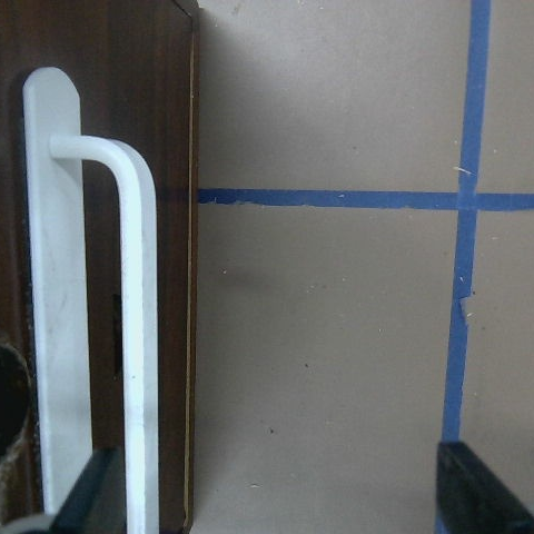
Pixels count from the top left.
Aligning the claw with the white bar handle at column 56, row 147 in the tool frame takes 7 cm to the left and 10 cm up.
